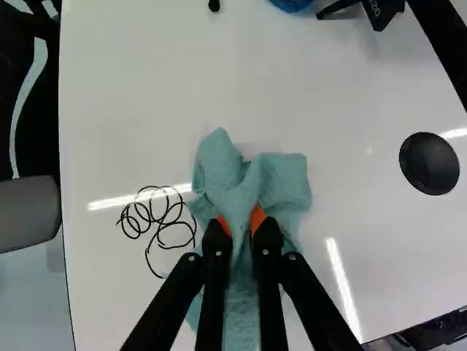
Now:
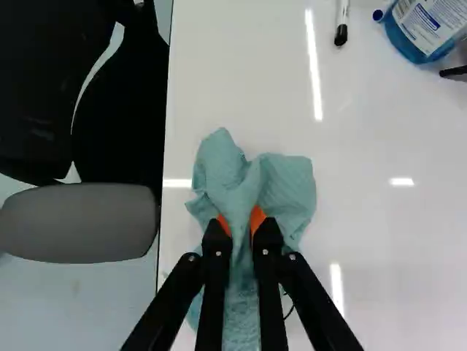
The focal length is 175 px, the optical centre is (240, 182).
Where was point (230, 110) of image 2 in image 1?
[118, 90]
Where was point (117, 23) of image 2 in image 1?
[36, 39]
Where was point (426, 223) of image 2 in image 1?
[313, 157]
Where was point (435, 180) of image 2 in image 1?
[319, 116]
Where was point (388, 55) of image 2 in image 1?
[264, 10]
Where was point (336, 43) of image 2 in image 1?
[211, 8]
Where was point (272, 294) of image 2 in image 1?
on the gripper
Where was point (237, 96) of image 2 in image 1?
[123, 75]
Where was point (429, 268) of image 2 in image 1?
[321, 197]
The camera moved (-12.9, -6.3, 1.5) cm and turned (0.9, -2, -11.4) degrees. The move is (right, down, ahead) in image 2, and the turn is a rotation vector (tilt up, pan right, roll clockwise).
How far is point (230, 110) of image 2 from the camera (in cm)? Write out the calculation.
Match in image 1: (118, 90)
Lens distortion: small
Corrected for the turn = (118, 90) rotated by (-0.9, 2, 11.4) degrees = (147, 74)
Disparity in x = 147 − 230 = -83 px
Pixels from centre = 147 − 240 = -93 px
Depth = (focal length × move right − pixels from centre × move ahead) ÷ disparity = (175 × (-12.9) − (-93) × 1.5) ÷ (-83) = (-2257.5 − (-139.5)) ÷ (-83) = -2118 ÷ (-83) = 25.5 cm
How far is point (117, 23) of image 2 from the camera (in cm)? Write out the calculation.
Match in image 1: (36, 39)
Lens distortion: too large to triangulate
Depth ≈ 46.9 cm
